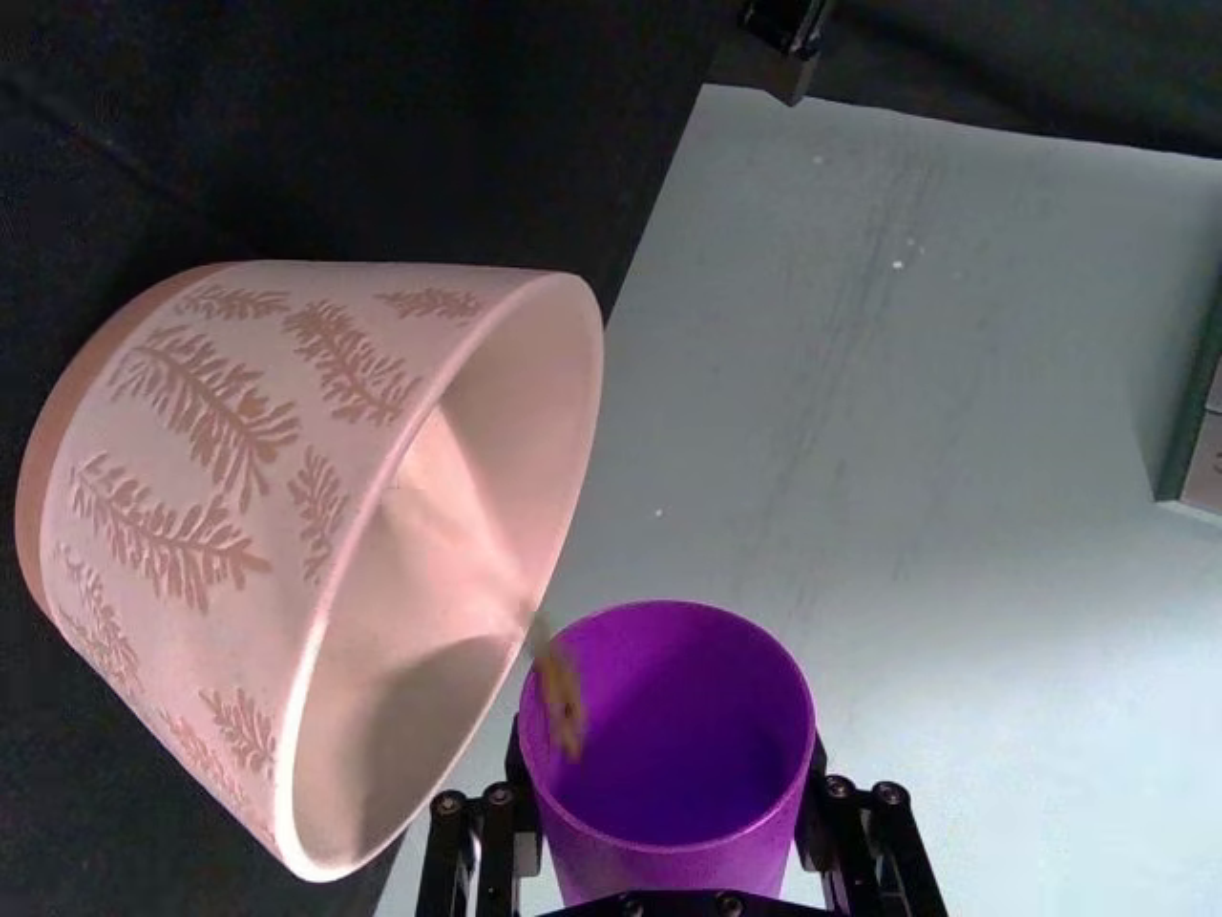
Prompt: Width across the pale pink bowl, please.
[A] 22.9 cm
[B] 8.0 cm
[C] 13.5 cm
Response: [C] 13.5 cm

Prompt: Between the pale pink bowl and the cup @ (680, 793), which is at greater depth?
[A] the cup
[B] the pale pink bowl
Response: [A] the cup

